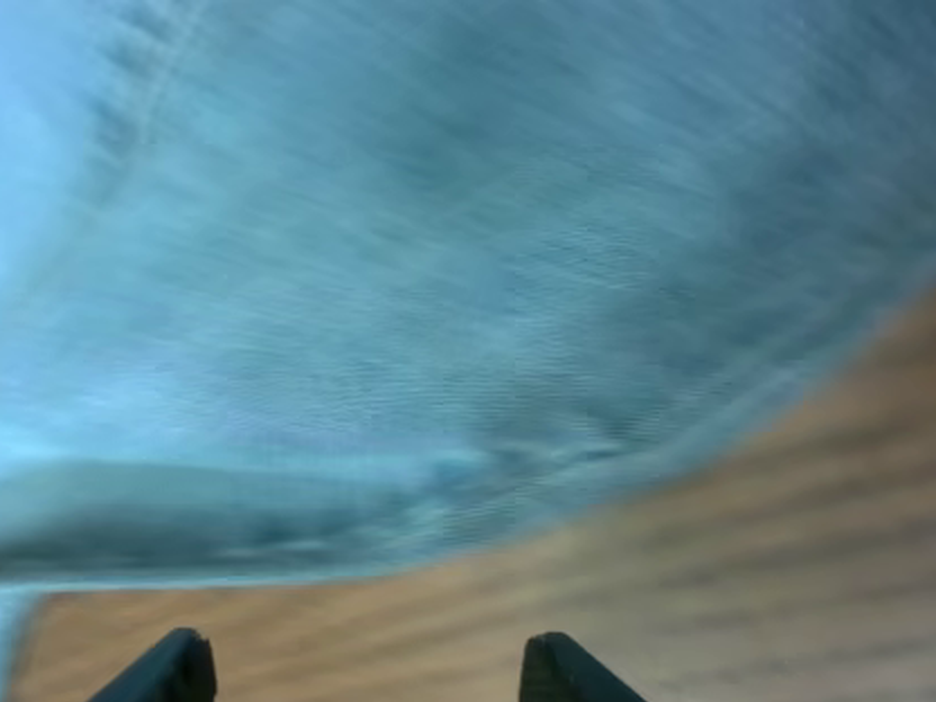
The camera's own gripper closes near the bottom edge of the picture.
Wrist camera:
- In the tool frame, what's the up-or-down component of the offset to the grey cloth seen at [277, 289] from the tool axis?
- 0.9 inches up
- does the tool need to go right to center on the grey cloth
- No
- what's the forward distance to the grey cloth from the fingertips along the approach axis
- 3.9 inches
